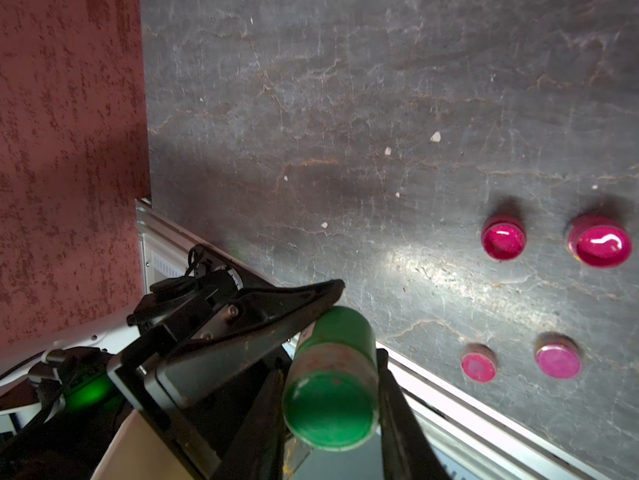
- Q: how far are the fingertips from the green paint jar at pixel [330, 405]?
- 1.1 cm
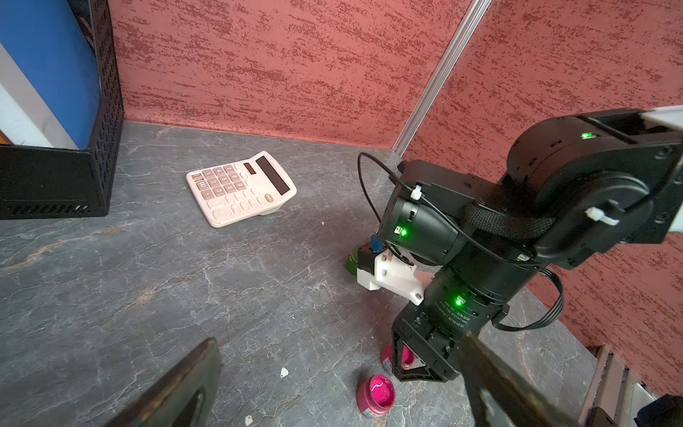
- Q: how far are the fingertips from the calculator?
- 35.1 cm
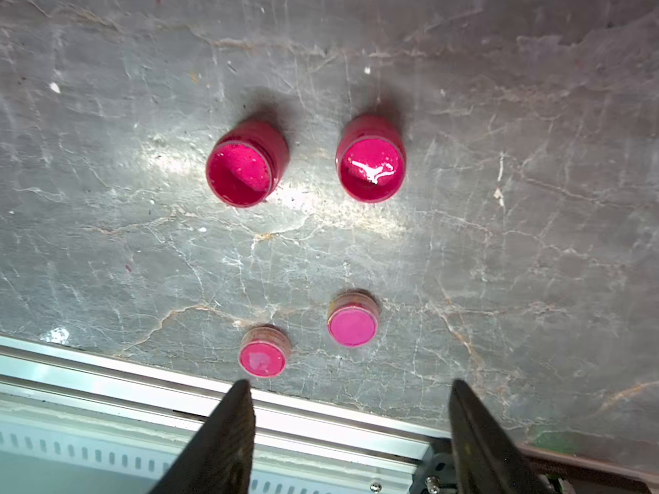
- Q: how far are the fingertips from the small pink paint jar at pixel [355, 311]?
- 11.9 cm
